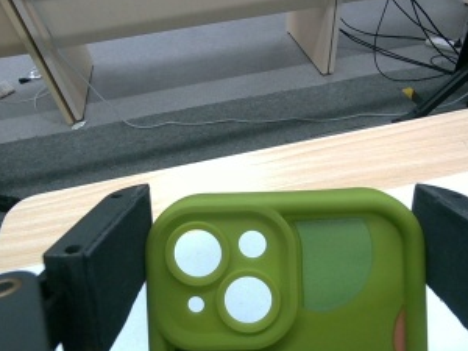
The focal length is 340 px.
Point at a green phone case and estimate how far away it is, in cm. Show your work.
Location: (286, 270)
Edges: (147, 277), (423, 277)
Span in the image = 423 - 147 = 276 px
Real span ≈ 7.0 cm
Depth = focal length * real span / span in the image = 340 * 7.0 / 276 = 8.6 cm
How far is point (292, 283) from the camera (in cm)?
8.3
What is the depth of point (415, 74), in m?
1.636
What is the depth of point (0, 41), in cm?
123.6
